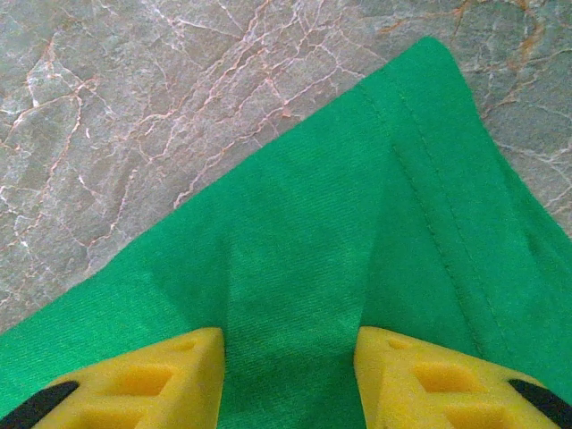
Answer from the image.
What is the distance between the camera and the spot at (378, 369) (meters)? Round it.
around 0.07 m
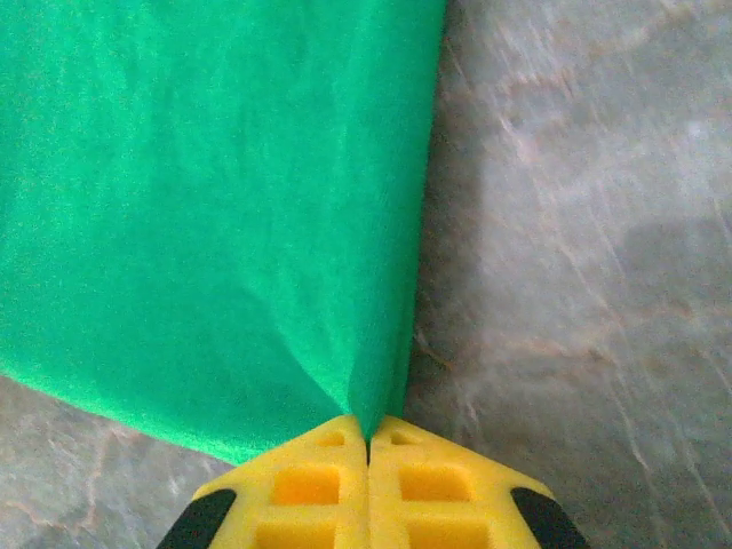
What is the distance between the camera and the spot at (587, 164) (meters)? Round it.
around 0.08 m
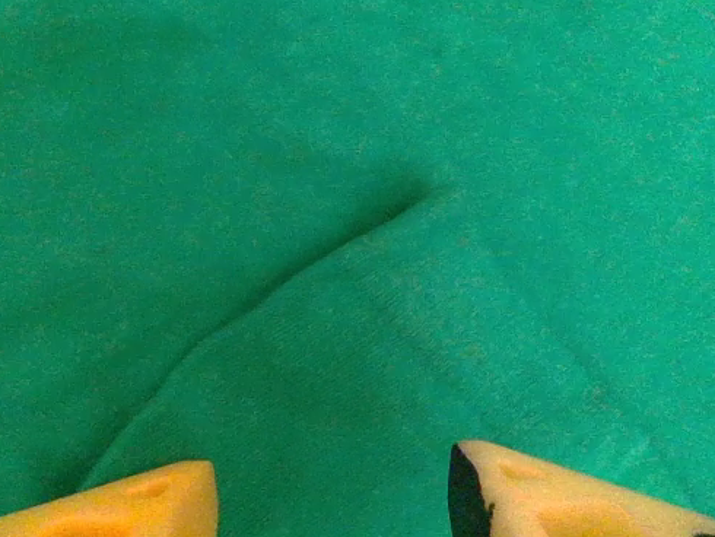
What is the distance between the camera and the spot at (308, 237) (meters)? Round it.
around 0.10 m
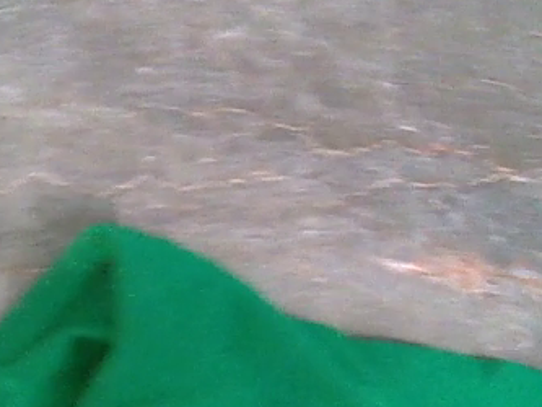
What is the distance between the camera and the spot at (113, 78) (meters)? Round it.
around 0.16 m
